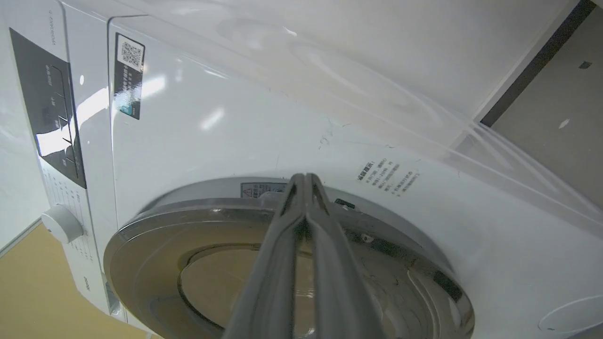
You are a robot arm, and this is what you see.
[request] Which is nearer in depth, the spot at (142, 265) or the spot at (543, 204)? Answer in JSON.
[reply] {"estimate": "spot at (543, 204)"}
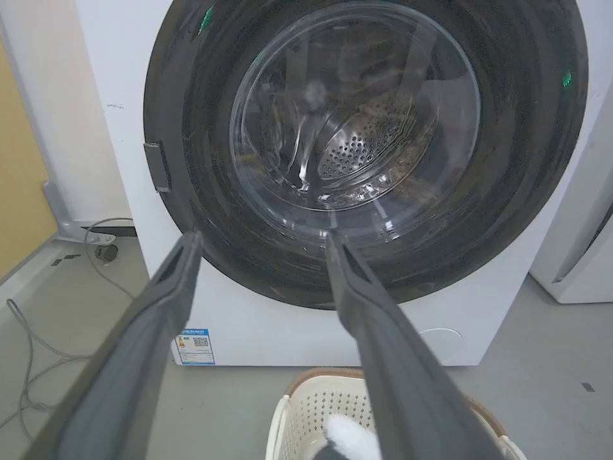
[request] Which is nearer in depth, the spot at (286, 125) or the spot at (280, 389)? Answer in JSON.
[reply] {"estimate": "spot at (286, 125)"}
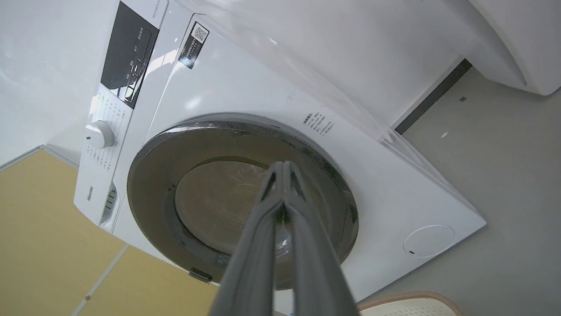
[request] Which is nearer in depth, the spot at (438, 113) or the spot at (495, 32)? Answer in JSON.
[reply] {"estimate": "spot at (495, 32)"}
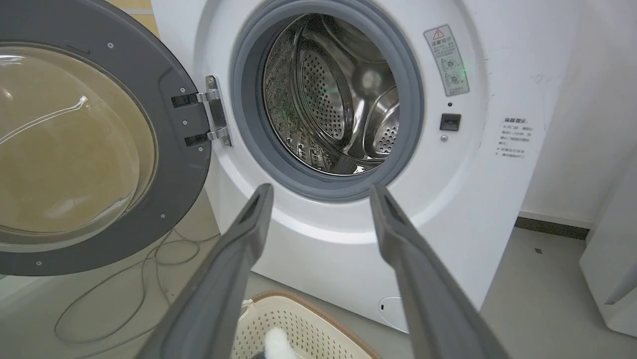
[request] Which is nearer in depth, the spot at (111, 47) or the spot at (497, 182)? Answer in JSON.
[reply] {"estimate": "spot at (497, 182)"}
